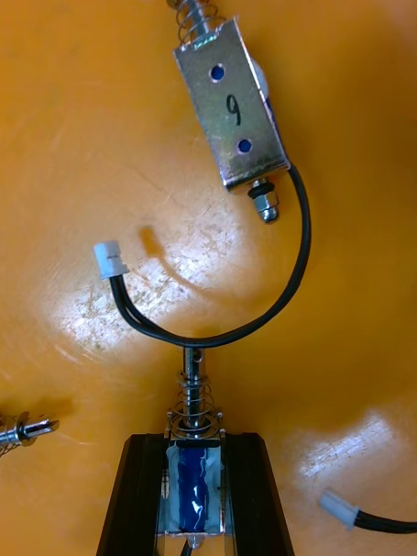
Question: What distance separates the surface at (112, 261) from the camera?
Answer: approximately 8.0 cm

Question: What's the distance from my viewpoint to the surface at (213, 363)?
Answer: approximately 10.0 cm

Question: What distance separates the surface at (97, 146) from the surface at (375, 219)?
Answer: approximately 7.2 cm

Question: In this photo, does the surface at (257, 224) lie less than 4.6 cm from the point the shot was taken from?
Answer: nope

